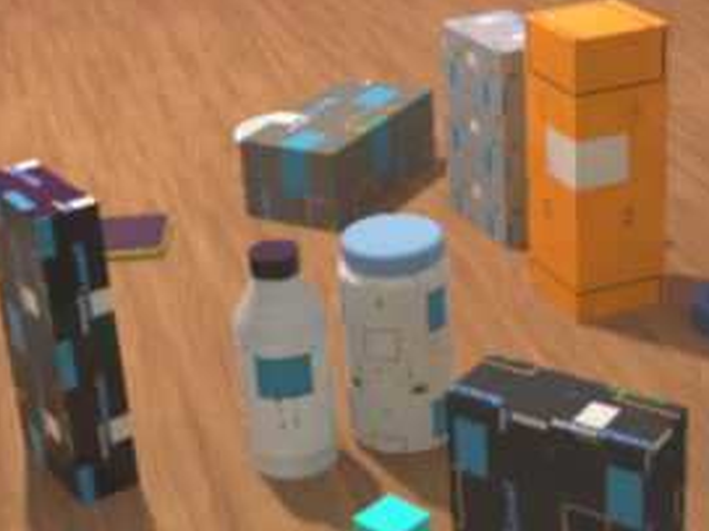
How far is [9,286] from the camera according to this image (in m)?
0.845

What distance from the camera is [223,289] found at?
43.40 inches

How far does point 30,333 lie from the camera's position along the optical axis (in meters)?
0.838

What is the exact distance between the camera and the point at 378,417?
866mm

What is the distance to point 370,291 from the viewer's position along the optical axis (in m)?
0.829

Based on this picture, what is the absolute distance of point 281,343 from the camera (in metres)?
0.826
